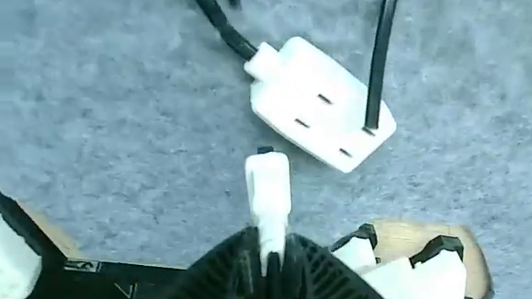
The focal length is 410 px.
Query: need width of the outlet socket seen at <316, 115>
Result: around 32 millimeters
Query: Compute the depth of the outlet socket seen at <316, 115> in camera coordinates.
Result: around 146 millimeters
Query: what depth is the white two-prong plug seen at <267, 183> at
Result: around 138 millimeters
